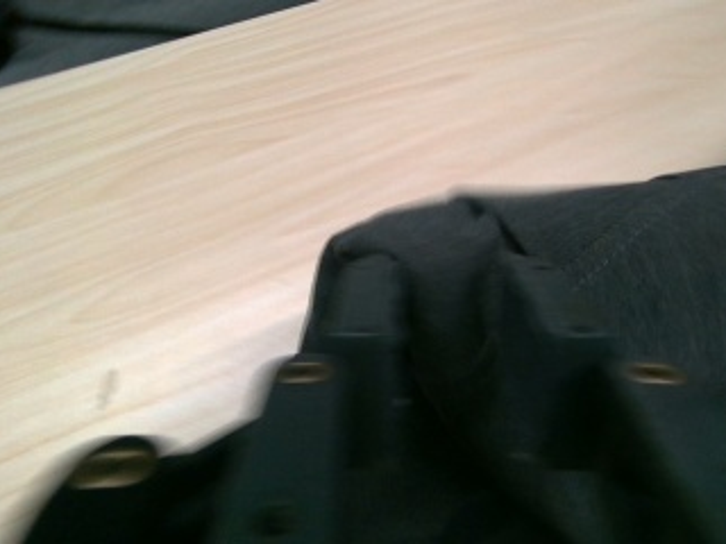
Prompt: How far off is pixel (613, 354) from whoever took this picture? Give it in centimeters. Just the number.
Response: 7.4

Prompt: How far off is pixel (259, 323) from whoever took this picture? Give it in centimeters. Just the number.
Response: 22.7

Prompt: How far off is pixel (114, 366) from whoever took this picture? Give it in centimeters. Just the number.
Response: 22.2

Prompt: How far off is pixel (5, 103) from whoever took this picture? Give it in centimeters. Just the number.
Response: 31.4

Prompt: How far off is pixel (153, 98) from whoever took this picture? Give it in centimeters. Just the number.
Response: 30.8

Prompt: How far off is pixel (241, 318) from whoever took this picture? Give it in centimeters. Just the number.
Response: 22.9

